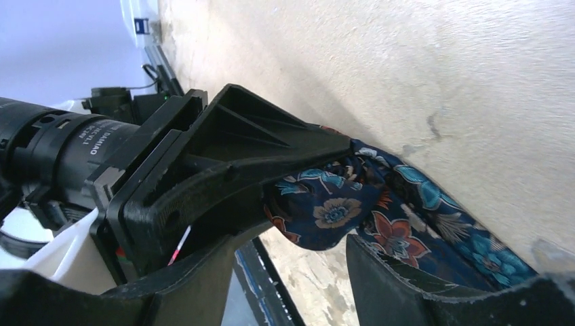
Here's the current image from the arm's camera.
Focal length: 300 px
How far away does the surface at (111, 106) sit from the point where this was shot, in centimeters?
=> From the lens, the surface at (111, 106) is about 46.9 centimeters away.
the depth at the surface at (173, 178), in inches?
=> The surface at (173, 178) sits 4.7 inches from the camera.
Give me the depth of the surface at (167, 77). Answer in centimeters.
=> The estimated depth of the surface at (167, 77) from the camera is 55.7 centimeters.
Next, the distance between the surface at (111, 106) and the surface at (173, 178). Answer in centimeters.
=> From the surface at (111, 106) to the surface at (173, 178) it is 43.7 centimeters.
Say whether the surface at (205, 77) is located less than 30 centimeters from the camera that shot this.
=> no
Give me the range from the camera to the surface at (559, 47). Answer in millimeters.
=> Seen from the camera, the surface at (559, 47) lies at a depth of 96 millimeters.
